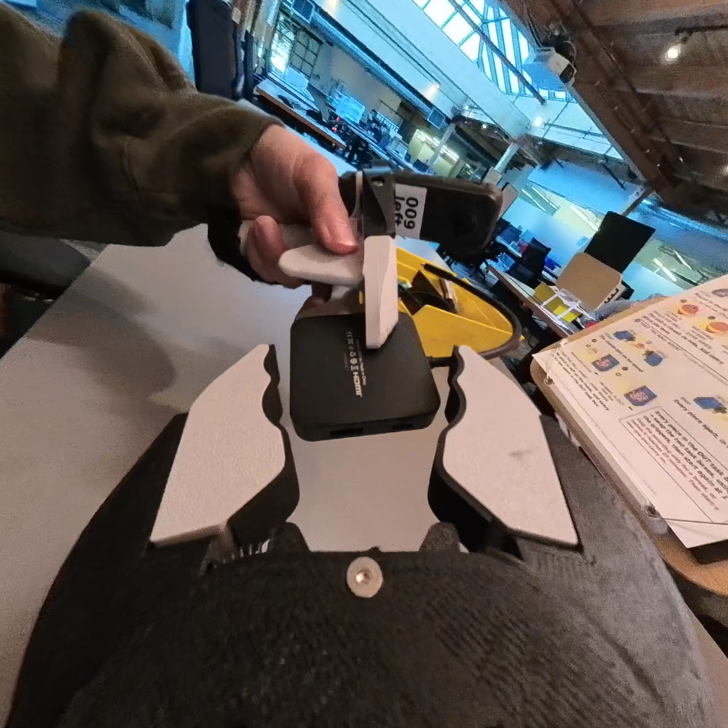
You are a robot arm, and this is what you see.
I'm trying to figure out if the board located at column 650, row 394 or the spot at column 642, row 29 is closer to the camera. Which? board located at column 650, row 394
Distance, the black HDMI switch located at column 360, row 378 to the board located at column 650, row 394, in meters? 0.445
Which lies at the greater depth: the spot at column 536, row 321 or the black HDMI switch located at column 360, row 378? spot at column 536, row 321
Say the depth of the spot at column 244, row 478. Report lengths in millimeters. 70
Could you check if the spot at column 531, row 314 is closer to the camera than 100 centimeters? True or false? false
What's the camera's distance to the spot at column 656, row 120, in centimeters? 480.9
